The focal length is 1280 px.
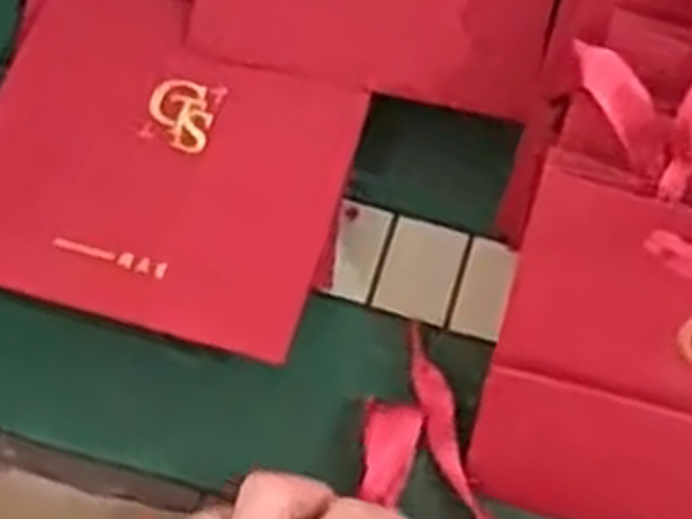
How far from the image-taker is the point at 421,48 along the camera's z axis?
497 millimetres

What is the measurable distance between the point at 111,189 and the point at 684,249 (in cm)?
21.3

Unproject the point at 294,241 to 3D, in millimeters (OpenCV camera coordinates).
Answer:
(-19, -7, 474)

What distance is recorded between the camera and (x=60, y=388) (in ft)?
1.59

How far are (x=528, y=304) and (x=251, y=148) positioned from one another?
133 mm

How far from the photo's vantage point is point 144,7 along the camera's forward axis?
52.0 centimetres

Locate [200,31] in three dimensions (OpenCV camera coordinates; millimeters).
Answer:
(-58, -90, 502)

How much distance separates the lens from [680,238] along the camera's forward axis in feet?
1.28

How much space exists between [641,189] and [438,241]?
12.4 cm

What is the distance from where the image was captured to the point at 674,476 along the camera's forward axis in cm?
43.6

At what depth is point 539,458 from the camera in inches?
17.35

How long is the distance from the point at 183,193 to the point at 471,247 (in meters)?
0.11

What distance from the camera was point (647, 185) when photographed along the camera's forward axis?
39.4 centimetres

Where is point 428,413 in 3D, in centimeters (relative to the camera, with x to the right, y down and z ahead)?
(3.0, 5.5, 47.1)

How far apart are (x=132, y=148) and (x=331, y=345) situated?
10.6 centimetres

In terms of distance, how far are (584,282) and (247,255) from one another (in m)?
0.13

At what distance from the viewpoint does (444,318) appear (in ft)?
1.62

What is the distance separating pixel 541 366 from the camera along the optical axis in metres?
0.43
